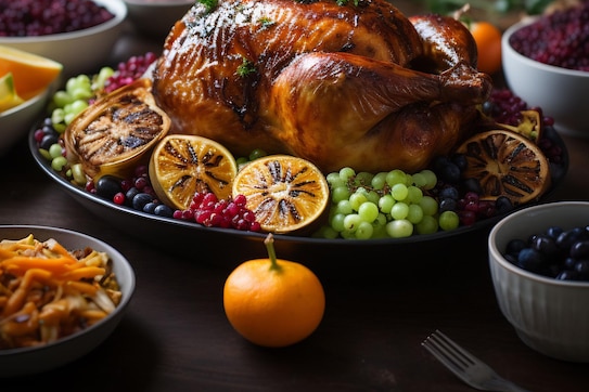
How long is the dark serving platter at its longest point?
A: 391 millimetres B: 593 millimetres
A
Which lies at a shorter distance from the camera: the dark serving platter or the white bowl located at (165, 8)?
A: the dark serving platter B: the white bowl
A
